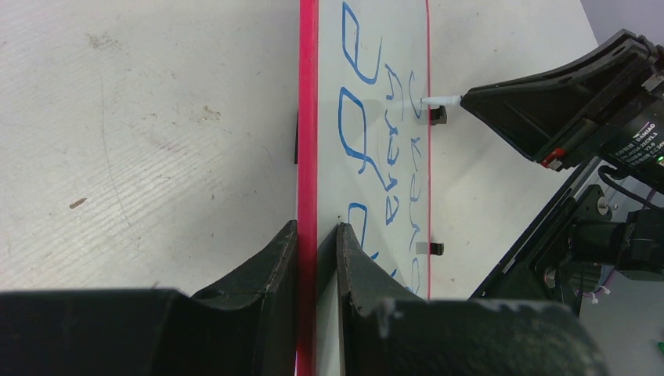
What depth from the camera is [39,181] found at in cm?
25.0

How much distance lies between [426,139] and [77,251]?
0.33 metres

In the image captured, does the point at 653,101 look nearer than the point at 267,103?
Yes

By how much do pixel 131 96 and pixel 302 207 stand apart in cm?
22.9

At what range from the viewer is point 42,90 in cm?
25.2

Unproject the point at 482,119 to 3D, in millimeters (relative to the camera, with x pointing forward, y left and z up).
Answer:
(302, -137, 65)

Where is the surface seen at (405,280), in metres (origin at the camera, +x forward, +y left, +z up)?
(0.258, -0.057, -0.067)

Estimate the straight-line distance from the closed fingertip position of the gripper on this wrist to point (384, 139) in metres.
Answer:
0.09

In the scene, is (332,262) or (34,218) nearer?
(332,262)

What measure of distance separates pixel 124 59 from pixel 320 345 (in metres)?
0.28

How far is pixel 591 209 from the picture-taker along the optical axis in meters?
0.53

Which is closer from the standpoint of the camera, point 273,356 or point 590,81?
point 273,356

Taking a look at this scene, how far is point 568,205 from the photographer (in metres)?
0.51

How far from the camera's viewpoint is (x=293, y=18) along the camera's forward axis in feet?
1.10

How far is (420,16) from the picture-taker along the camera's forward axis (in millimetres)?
345

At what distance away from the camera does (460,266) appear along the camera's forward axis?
1.380 feet

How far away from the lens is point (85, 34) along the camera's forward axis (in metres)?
0.26

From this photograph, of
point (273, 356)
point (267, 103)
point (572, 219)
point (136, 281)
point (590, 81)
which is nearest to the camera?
point (273, 356)

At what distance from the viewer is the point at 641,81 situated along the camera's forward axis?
0.727ft

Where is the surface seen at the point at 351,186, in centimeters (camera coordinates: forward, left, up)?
(16.2, -1.0, 0.3)

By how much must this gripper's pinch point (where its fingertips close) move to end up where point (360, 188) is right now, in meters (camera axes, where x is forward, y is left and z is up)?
(0.025, -0.021, 0.019)

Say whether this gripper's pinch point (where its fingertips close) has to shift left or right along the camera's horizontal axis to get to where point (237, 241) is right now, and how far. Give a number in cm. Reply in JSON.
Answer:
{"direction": "left", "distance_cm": 7.9}

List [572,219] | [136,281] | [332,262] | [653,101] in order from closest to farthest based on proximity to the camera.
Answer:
[332,262]
[653,101]
[136,281]
[572,219]

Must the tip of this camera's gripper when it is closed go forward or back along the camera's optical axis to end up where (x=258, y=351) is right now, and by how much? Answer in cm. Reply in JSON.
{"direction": "back", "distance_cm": 8.8}

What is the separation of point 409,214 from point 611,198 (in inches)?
19.44

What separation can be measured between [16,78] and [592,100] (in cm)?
41.8

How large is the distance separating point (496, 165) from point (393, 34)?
0.937 ft
